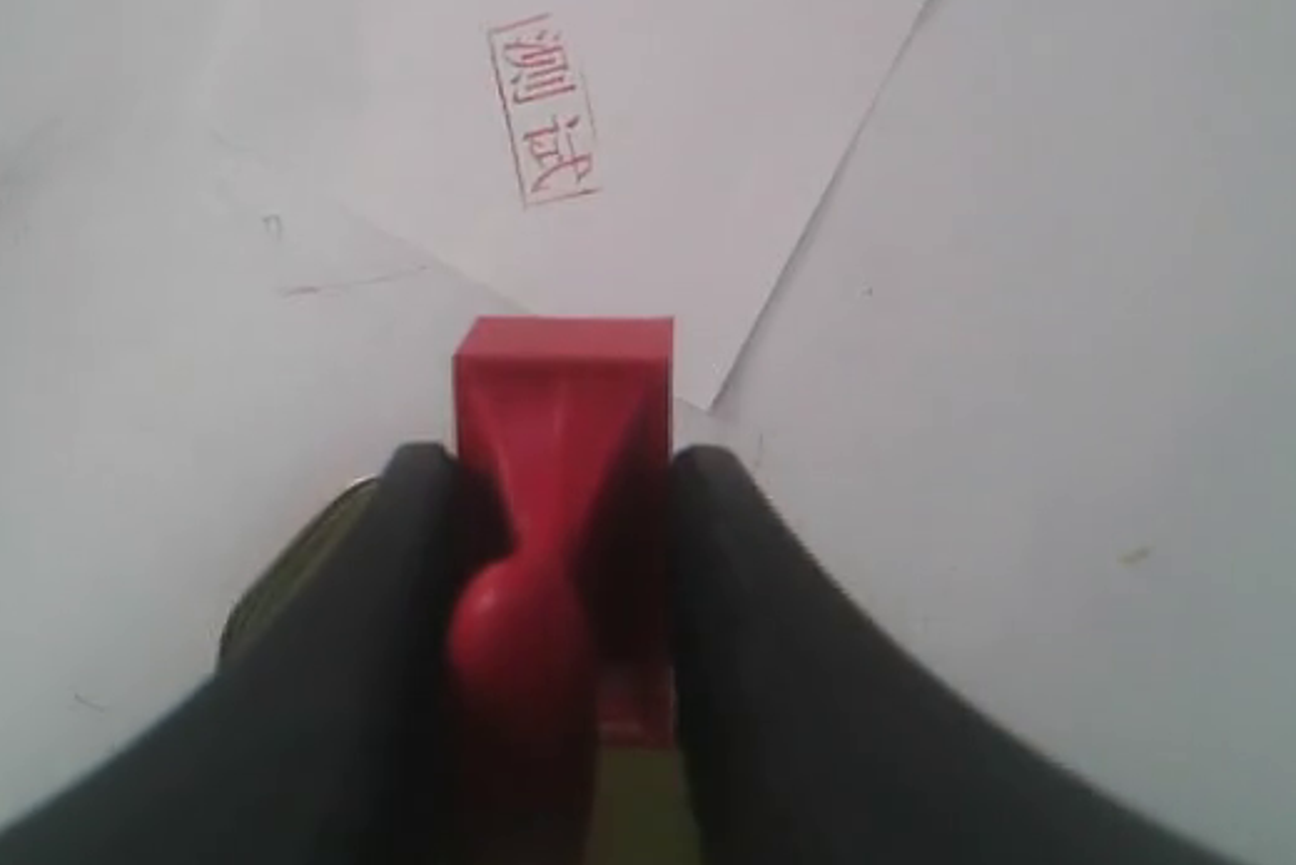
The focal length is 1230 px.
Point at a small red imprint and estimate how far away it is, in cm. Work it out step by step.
Pixel: (544, 108)
Opposite edges: (526, 18), (565, 198)
Size in the image = sqrt((565 - 526)^2 + (198 - 18)^2) = 184 px
Real size ≈ 4.1 cm
Distance = focal length * real size / size in the image = 1230 * 4.1 / 184 = 27.4 cm
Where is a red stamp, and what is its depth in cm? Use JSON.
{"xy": [562, 467], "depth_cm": 10.8}
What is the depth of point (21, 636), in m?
0.31
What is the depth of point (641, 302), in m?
0.26
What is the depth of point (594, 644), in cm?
10.0
